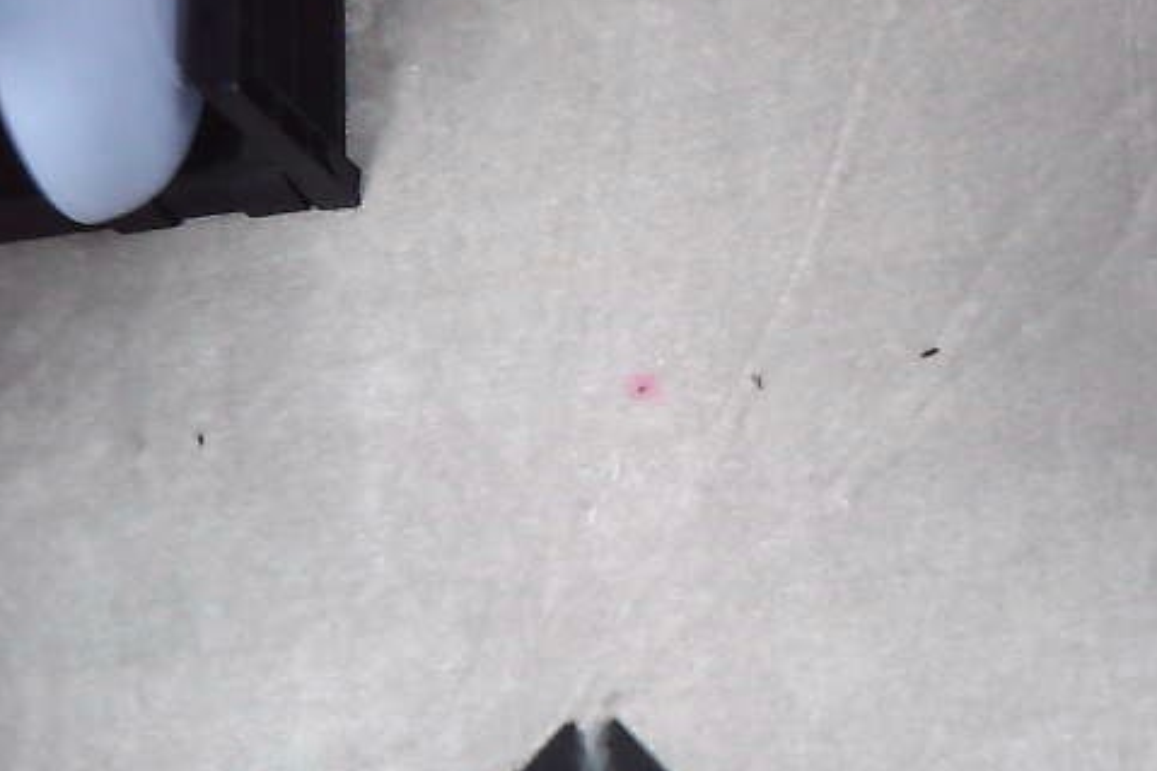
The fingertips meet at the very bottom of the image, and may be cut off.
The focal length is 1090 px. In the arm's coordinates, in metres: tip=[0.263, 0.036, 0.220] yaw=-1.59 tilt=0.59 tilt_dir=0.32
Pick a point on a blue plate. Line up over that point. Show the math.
Blue plate: pixel (83, 85)
Where the gripper would land: (739, 745)
Error right in the image ≈ -0.145 m
Error up in the image ≈ 0.156 m
Image right, in the arm's axes = (cos(yaw), sin(yaw)) = (cos(-1.59), sin(-1.59)) = (-0.019, -1.000)
Image up, in the arm's axes = (-sin(yaw), cos(yaw)) = (1.000, -0.019)
Move = error right × image right + error up × image up = -0.145 × (-0.019, -1.000) + 0.156 × (1.000, -0.019) = (0.159, 0.142) m
Target = tip + move = (0.263, 0.036) + (0.159, 0.142) = (0.422, 0.178) m
Distance to move = √(0.159² + 0.142²) = 0.213 m
Lined up before moving (within 0.02 m)? 0.213 ≥ 0.02, so no
